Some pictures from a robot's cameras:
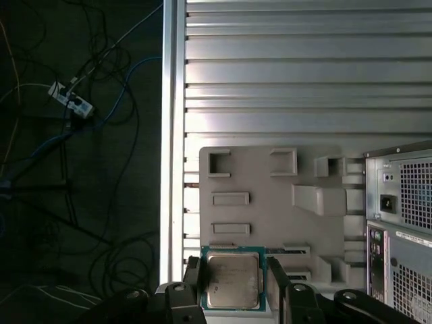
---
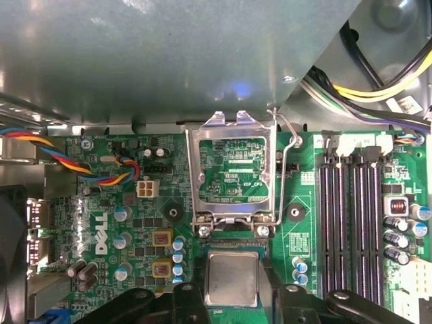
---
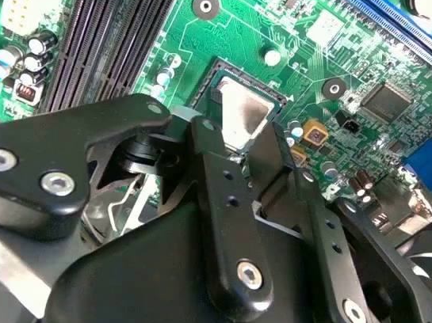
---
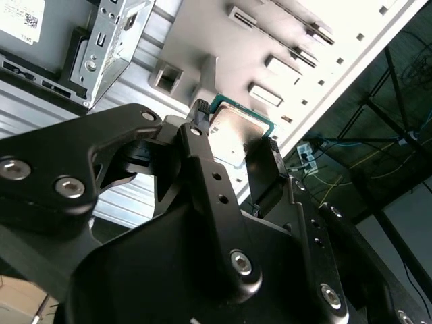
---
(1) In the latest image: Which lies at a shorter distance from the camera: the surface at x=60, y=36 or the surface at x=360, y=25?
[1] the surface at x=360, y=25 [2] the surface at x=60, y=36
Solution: 2
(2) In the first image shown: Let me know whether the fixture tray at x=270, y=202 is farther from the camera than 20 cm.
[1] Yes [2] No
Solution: 1
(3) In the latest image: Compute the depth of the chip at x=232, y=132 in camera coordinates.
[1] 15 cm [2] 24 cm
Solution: 1
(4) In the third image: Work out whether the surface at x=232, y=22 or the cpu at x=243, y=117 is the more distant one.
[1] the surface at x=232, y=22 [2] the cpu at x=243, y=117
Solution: 2
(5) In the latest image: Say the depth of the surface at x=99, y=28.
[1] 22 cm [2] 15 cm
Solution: 1
